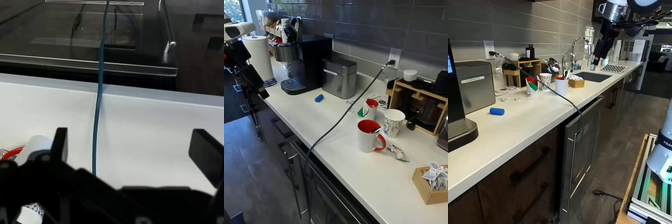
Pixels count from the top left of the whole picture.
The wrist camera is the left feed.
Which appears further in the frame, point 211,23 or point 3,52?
point 211,23

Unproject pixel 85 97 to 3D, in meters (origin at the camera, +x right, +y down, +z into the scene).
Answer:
(-0.054, -0.029, 0.463)

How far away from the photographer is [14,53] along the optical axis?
500 mm

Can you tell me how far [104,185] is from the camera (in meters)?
0.089

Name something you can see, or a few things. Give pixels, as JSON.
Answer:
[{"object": "cord", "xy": [97, 115]}, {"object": "cup", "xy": [37, 209]}]

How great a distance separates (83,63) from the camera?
0.481 metres

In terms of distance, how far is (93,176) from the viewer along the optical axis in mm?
94

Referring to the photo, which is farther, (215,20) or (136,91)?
(215,20)

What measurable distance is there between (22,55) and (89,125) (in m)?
0.220

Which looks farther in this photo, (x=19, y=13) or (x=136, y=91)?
(x=19, y=13)

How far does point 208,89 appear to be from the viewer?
0.505 metres

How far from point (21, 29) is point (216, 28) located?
708 millimetres

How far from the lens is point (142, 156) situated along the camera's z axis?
53.2cm

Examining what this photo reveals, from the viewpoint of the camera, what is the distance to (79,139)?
531mm

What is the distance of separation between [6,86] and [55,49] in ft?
0.471

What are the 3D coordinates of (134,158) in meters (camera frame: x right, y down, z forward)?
(0.050, 0.108, 0.539)

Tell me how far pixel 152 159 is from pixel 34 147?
272 millimetres

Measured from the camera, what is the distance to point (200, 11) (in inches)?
42.92
